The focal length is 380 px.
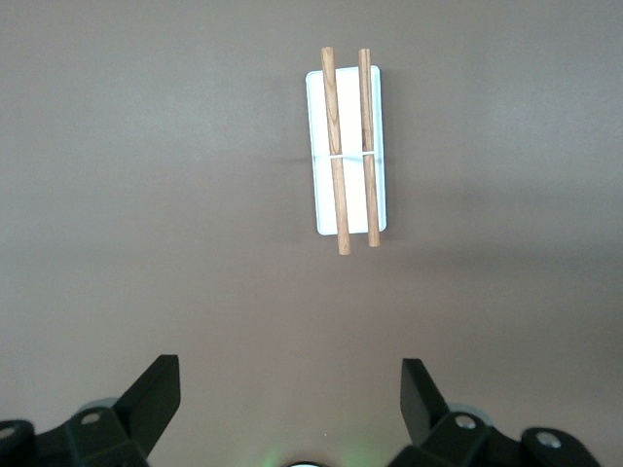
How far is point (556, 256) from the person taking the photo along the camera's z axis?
573 mm

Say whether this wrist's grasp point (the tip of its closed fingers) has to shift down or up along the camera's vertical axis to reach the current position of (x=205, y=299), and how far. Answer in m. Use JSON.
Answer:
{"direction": "down", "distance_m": 0.041}

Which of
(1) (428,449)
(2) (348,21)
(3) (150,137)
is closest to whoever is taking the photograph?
(1) (428,449)

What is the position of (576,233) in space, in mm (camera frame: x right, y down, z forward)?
(395, -6, 564)

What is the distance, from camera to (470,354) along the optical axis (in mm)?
618

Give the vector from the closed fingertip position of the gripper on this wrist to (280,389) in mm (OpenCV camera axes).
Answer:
(-49, 204, 495)

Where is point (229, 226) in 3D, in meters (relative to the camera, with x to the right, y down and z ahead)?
(-0.136, -0.018, 0.602)

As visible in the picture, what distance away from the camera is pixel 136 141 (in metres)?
0.583

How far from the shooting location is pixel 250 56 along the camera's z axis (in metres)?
0.545

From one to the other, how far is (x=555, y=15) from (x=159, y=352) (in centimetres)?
79.7

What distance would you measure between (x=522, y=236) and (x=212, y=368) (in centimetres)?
55.3

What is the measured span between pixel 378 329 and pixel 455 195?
24.7 cm

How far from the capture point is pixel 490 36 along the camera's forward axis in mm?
517

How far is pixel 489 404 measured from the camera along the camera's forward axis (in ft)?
2.082

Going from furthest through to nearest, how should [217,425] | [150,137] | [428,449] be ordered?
1. [217,425]
2. [150,137]
3. [428,449]

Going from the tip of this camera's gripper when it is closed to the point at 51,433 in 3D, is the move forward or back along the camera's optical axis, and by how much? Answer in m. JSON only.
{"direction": "back", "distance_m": 0.058}

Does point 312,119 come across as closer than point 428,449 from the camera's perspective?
No

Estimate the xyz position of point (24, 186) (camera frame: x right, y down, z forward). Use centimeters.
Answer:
(-47.4, -8.4, 61.1)

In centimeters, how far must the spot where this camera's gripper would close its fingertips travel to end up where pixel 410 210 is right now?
45.3

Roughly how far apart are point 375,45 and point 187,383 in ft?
2.077

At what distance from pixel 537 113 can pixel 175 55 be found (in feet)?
1.742

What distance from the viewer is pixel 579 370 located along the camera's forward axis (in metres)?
0.608

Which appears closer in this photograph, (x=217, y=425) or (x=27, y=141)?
(x=27, y=141)

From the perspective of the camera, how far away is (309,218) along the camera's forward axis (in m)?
0.591

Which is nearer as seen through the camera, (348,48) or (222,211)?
(348,48)

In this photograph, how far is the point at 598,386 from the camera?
0.612 m

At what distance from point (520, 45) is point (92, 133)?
642 mm
